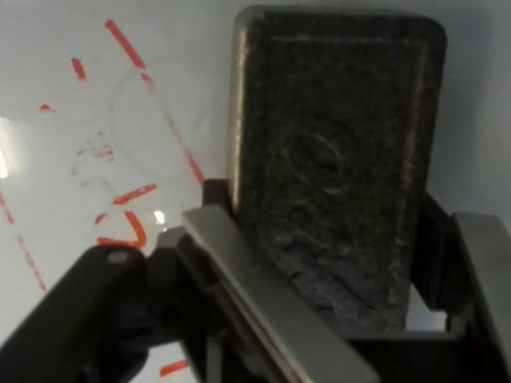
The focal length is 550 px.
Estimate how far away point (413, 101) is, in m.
0.136
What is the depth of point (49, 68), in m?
0.184
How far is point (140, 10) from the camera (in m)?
0.177
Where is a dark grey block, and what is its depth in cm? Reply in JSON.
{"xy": [337, 69], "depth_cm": 13.4}
